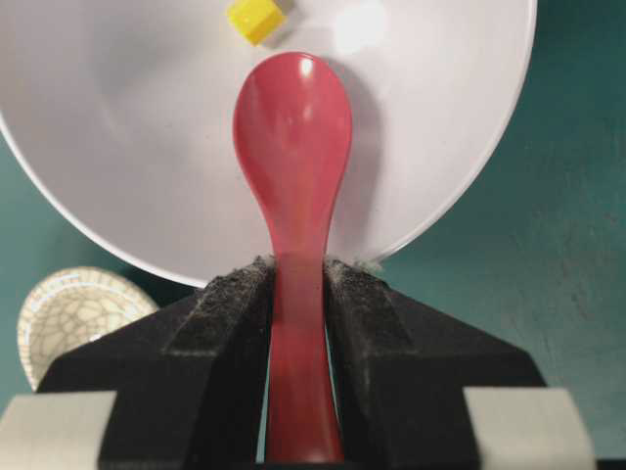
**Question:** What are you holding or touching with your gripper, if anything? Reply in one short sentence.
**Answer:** I am holding a red spoon.

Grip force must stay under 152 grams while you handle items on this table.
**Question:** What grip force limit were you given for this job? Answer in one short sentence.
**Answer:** The grip force limit is 152 grams.

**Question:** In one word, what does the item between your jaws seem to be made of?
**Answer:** Plastic

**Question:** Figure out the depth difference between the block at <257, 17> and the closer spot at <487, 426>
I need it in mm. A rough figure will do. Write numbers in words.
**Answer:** One hundred eighteen millimetres

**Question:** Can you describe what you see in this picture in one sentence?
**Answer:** A dark gripper holds a red spoon over a white bowl with a small yellow block in it, next to a small patterned cup on a dark green surface.

